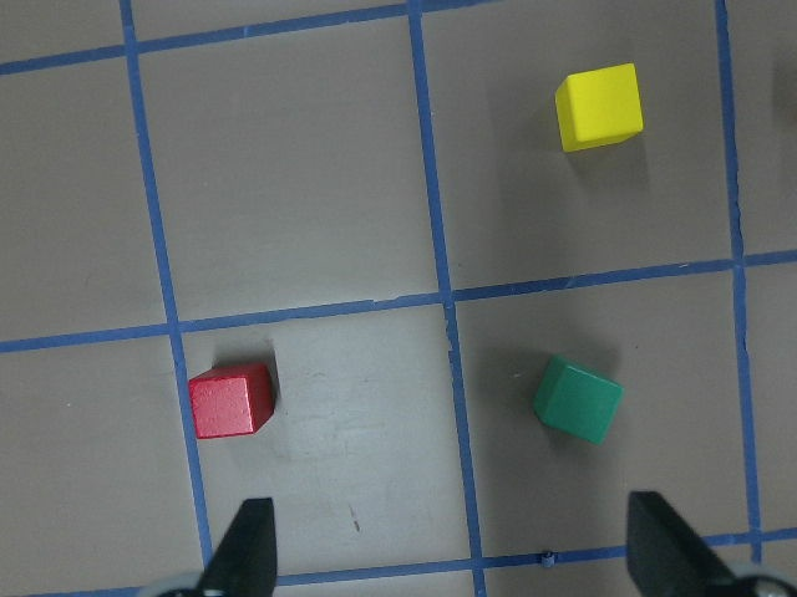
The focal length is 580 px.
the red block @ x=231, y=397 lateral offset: left by 14.8 centimetres
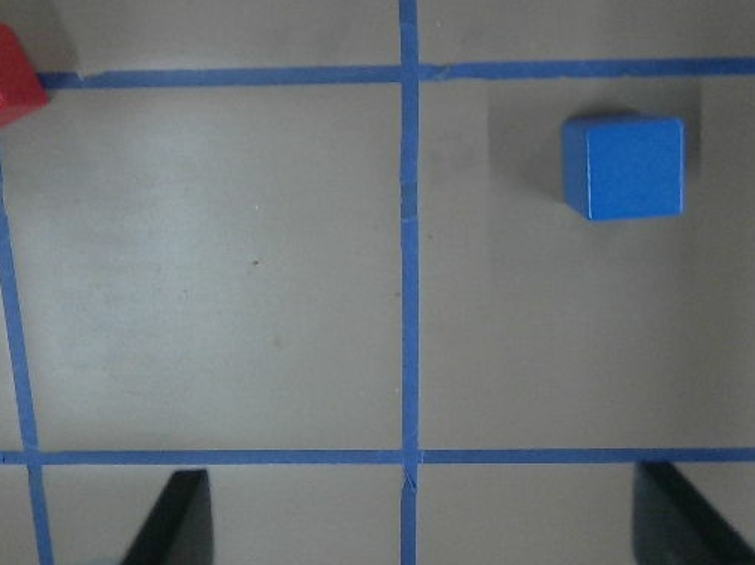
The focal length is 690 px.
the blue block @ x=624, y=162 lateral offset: right by 11.9 centimetres
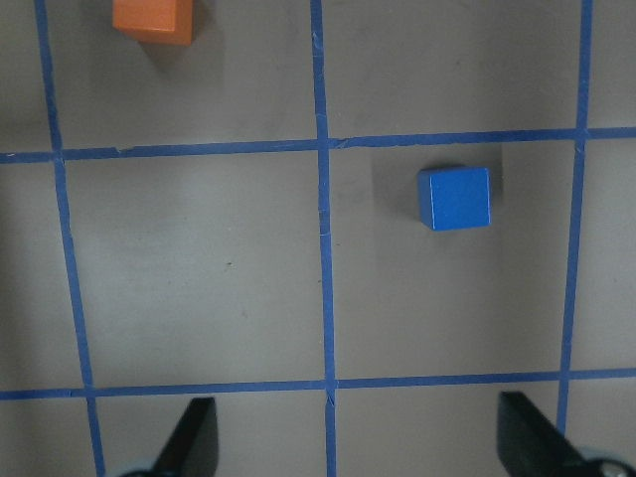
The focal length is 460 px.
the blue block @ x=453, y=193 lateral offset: right by 9.9 centimetres
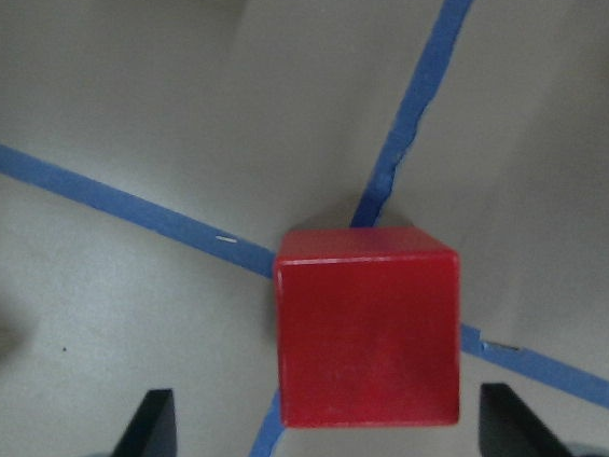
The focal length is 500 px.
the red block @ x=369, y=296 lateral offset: right by 1.0 centimetres
